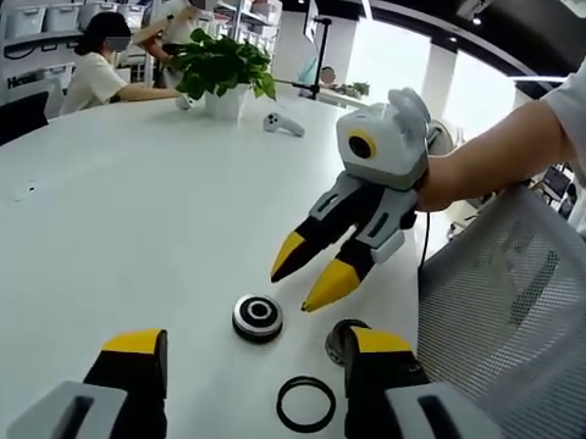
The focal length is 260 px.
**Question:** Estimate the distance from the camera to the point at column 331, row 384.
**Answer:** That's 6.9 inches.

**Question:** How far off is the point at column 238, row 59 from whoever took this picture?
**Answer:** Maybe 25.3 inches.

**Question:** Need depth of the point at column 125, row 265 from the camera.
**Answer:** The camera is 8.7 inches from the point at column 125, row 265.

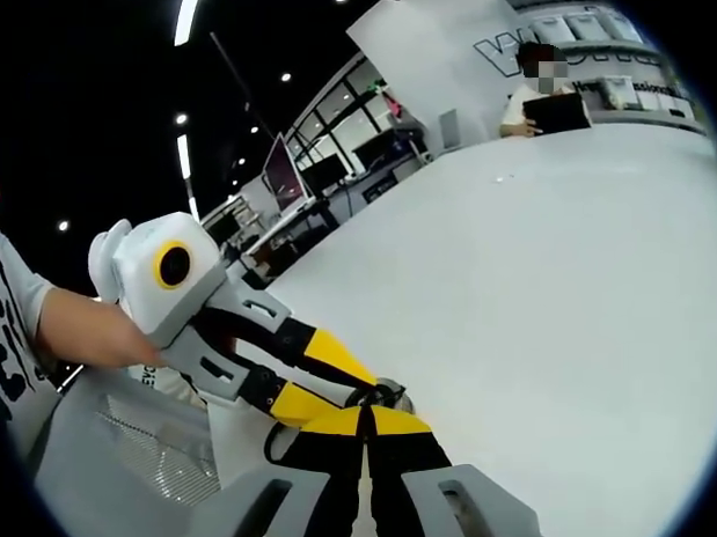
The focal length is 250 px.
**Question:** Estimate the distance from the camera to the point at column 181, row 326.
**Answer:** That's 4.8 inches.

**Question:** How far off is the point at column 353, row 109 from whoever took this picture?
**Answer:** Maybe 127.9 inches.

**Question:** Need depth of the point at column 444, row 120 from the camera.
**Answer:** The camera is 74.1 inches from the point at column 444, row 120.

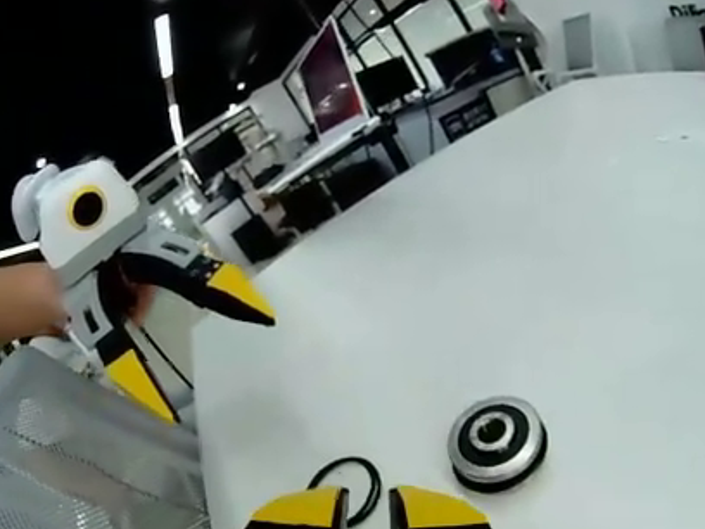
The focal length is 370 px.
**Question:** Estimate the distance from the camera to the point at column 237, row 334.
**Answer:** That's 16.3 inches.

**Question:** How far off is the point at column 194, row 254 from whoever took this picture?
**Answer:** Maybe 8.7 inches.

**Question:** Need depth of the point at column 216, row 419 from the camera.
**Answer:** The camera is 11.0 inches from the point at column 216, row 419.

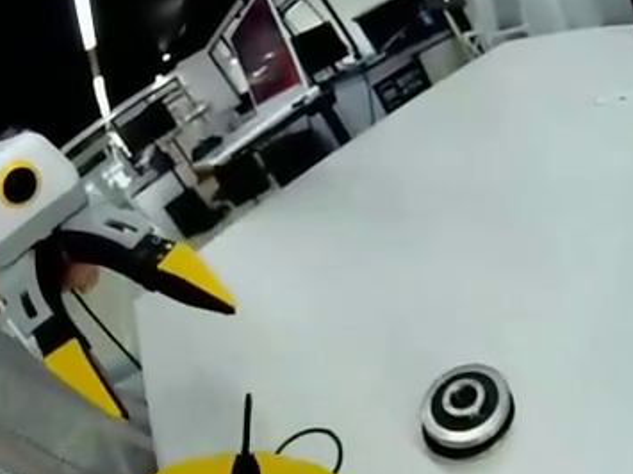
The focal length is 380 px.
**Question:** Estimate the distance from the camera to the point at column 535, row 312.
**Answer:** That's 7.3 inches.

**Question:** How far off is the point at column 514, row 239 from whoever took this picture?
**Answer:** Maybe 9.7 inches.

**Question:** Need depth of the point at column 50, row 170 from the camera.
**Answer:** The camera is 6.9 inches from the point at column 50, row 170.

